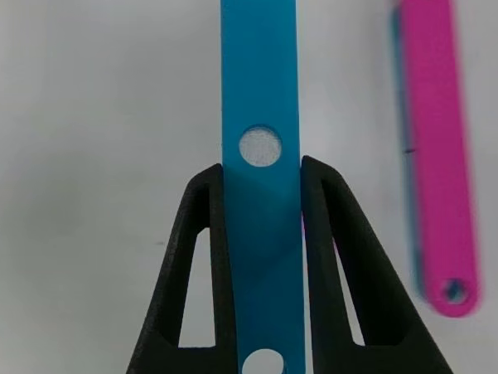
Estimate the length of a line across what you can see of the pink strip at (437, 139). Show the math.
True span: about 2.1 cm
Edge pixels: (411, 142), (466, 137)
Span in pixels = sqrt((466 - 411)^2 + (142 - 137)^2) = 55 px
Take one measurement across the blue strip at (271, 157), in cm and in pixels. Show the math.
True span: about 1.8 cm
Edge pixels: (223, 159), (299, 156)
Span in pixels = sqrt((299 - 223)^2 + (159 - 156)^2) = 76 px
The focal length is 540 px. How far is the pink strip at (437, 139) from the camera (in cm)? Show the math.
Distance = focal length * true span / span in pixels = 540 * 2.1 / 55 = 20.6 cm
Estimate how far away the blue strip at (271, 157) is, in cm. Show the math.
Distance = focal length * true span / span in pixels = 540 * 1.8 / 76 = 12.8 cm
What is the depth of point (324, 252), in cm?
10.4
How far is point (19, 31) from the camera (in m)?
0.198
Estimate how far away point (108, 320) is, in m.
0.188
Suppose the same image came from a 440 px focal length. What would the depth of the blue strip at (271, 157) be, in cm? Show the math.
Distance = focal length * true span / span in pixels = 440 * 1.8 / 76 = 10.4 cm
